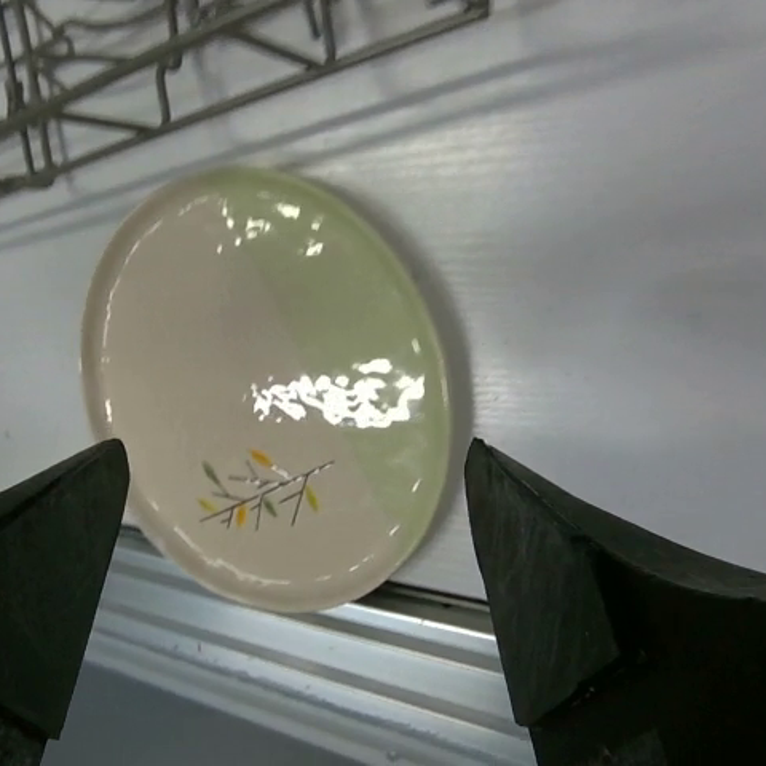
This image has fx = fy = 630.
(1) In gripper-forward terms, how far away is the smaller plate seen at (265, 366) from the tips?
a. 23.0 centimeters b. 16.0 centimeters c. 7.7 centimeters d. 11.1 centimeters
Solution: d
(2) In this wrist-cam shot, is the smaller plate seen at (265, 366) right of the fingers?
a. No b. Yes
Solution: a
